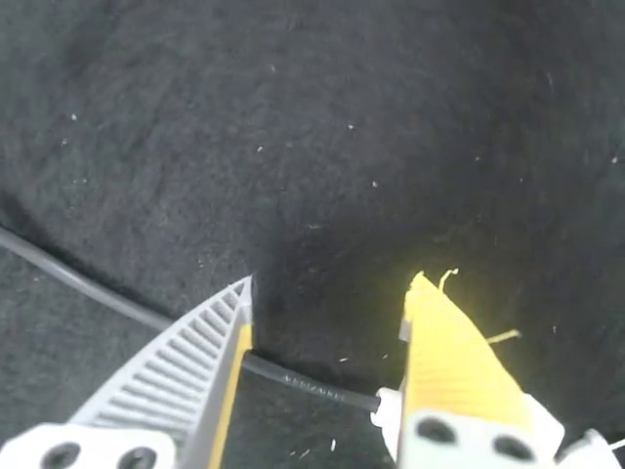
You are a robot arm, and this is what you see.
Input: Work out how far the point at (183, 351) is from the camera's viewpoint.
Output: I'd estimate 9.5 cm.
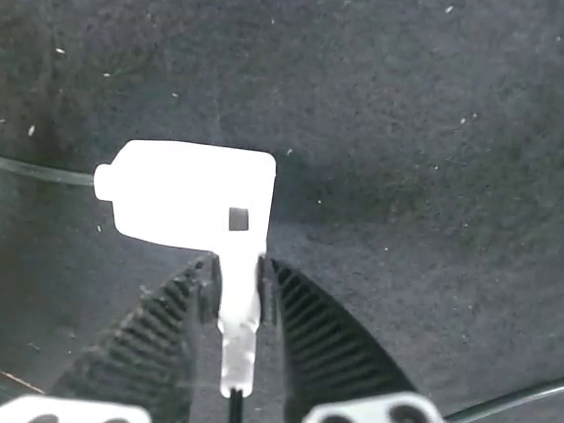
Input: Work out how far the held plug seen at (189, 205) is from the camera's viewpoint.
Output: I'd estimate 13.2 cm.
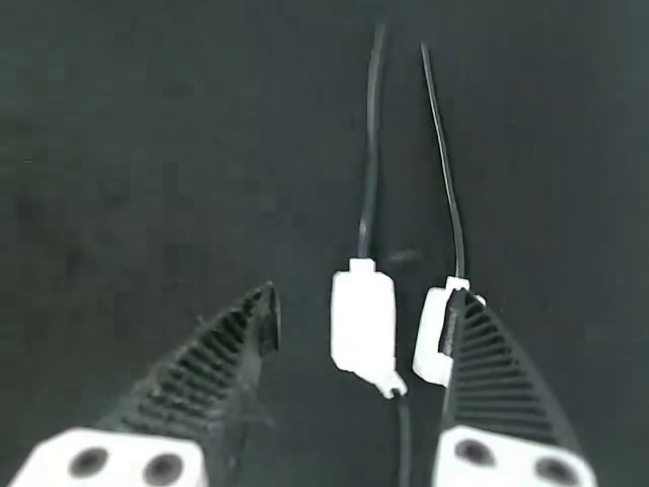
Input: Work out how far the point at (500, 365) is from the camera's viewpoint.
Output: I'd estimate 9.9 cm.
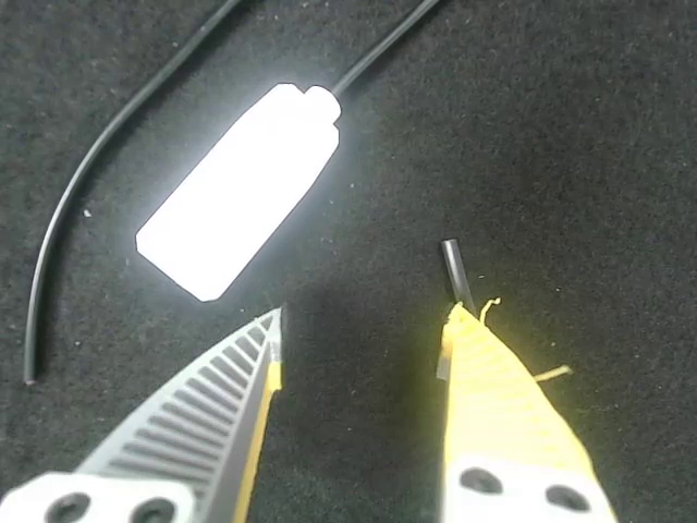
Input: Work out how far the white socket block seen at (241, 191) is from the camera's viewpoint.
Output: I'd estimate 10.3 cm.
